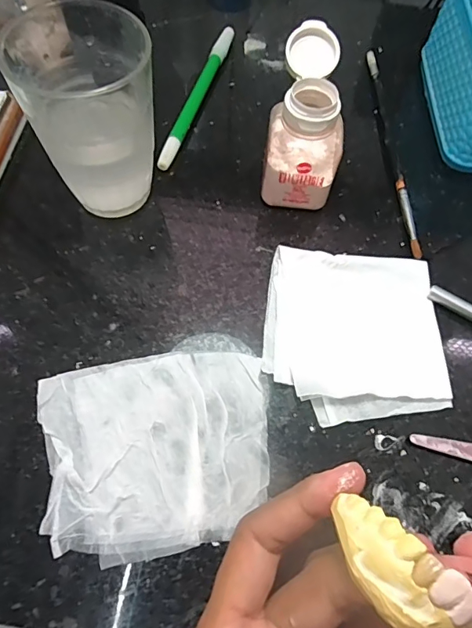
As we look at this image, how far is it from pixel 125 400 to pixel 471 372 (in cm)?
18.3

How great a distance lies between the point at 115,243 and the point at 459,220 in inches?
8.48

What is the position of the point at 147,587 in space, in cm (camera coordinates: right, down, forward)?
(-3.8, 11.7, 19.2)

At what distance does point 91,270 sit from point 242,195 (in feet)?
0.34

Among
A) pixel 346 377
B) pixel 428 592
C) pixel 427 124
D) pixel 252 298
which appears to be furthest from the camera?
pixel 427 124

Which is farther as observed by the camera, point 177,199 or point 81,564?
point 177,199

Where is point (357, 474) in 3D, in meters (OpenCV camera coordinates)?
(0.043, 0.056, 0.159)

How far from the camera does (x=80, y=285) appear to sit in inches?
9.99

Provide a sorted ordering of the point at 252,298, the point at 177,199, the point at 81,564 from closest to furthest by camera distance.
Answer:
the point at 81,564 < the point at 252,298 < the point at 177,199

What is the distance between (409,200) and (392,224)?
2.0 centimetres

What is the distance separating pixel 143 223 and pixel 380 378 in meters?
0.16

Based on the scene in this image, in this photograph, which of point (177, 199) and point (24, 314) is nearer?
point (24, 314)

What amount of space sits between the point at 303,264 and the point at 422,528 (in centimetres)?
14.2

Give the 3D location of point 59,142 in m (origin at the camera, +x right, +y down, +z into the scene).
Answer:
(-0.093, -0.090, 0.237)

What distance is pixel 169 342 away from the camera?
24.1 cm

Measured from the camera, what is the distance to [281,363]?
0.759 feet

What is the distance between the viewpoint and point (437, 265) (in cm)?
27.0

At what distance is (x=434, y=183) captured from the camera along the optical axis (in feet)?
0.99

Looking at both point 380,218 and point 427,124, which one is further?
point 427,124

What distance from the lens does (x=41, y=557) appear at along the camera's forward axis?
7.63 inches

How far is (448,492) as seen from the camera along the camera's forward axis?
0.21m

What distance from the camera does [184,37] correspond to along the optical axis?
457 mm

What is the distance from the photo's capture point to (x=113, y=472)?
0.689 feet
